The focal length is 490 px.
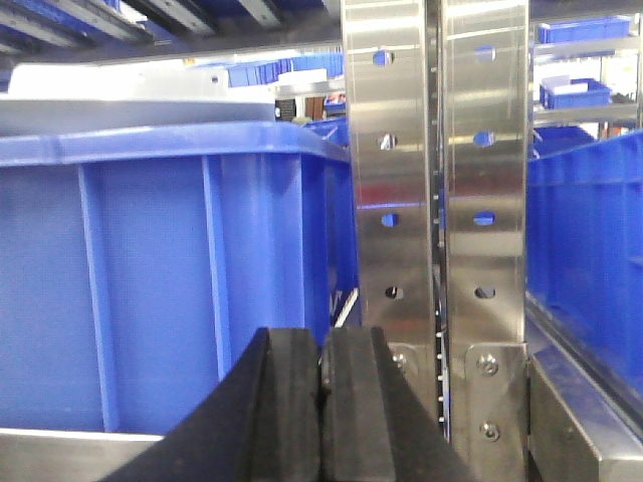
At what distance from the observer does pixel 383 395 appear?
0.084 metres

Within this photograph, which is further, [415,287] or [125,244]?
[415,287]

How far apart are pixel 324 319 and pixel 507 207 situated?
0.150m

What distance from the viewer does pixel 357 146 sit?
31.7 cm

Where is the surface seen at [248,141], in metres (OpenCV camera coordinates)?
(-0.029, -0.038, 0.236)

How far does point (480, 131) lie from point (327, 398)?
10.10 inches

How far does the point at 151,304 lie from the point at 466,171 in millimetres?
204

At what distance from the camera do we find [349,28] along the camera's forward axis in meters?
0.302

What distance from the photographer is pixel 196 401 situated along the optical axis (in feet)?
0.889

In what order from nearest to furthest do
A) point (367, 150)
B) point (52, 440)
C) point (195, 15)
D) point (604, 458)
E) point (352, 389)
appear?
point (352, 389), point (604, 458), point (52, 440), point (367, 150), point (195, 15)

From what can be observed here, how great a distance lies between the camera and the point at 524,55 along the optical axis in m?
0.292

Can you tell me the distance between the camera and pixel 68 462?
25.4 centimetres

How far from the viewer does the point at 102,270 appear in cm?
26.6

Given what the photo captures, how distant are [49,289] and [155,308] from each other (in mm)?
59

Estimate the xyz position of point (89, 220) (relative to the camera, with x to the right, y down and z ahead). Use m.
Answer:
(-0.113, 0.000, 0.258)

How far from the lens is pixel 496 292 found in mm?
326

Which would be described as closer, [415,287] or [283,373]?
[283,373]

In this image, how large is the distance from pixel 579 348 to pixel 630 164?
7.41 inches

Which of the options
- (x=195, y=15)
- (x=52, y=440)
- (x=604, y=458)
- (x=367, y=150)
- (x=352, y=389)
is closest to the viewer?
(x=352, y=389)

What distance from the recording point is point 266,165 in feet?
0.831

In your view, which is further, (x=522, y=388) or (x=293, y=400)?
(x=522, y=388)

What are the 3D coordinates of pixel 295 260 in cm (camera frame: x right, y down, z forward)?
(-0.8, 2.3, 28.1)
